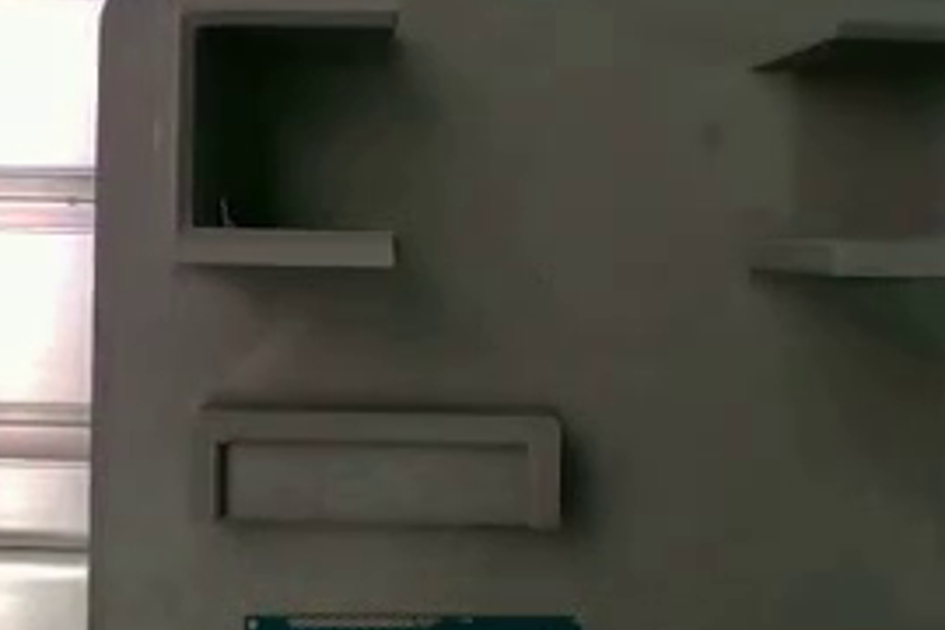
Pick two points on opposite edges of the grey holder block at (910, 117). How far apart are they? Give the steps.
Physical size ~ 3.6 cm
Edges: (910, 22), (910, 274)
Size in pixels = 274 - 22 = 252 px
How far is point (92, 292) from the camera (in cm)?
23.6
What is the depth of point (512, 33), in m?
0.231
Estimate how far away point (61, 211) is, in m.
0.238
